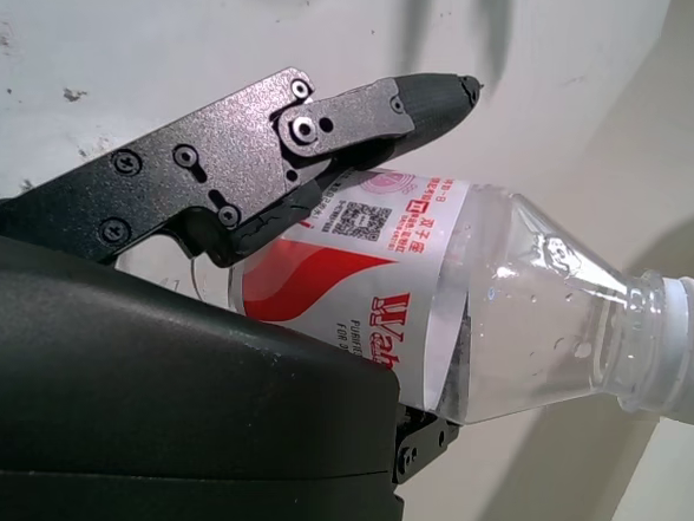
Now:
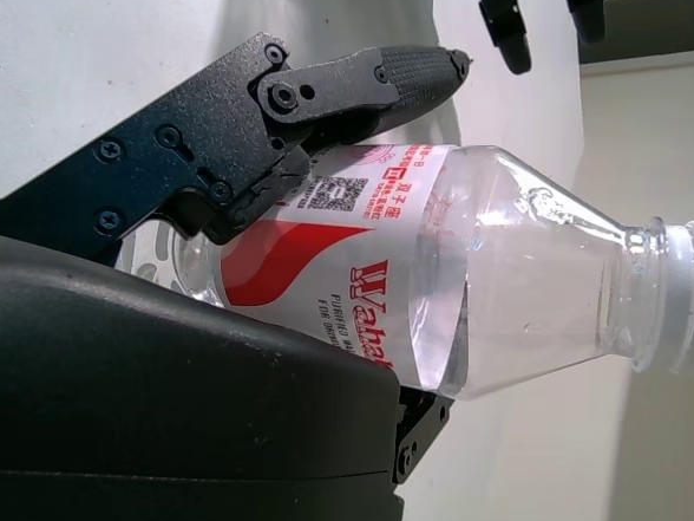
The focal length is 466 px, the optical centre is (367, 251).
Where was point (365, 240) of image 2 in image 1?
moved
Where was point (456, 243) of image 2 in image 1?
moved
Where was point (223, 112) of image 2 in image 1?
moved
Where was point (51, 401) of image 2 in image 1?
on the gripper
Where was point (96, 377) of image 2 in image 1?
on the gripper
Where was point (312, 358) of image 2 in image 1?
on the gripper
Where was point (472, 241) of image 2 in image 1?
moved
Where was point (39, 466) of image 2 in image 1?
on the gripper
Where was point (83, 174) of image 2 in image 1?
on the gripper
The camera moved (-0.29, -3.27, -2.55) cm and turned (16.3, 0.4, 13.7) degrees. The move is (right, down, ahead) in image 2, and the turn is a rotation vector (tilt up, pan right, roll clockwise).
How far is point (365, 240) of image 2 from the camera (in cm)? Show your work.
Same point in image 1: it moved, so can't triangulate
Estimated depth ≈ 9.1 cm
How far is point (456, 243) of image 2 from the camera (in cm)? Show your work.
Same point in image 1: it moved, so can't triangulate
Estimated depth ≈ 8.9 cm
